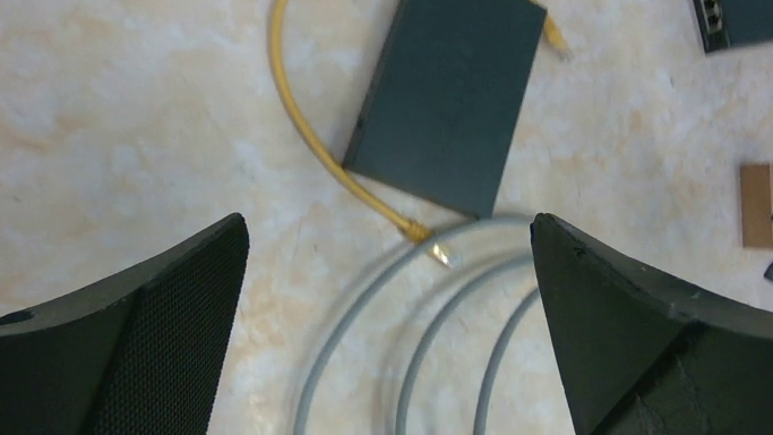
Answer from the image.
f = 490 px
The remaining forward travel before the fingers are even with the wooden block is 18.3 centimetres.
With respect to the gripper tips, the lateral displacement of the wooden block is 32.2 centimetres right.
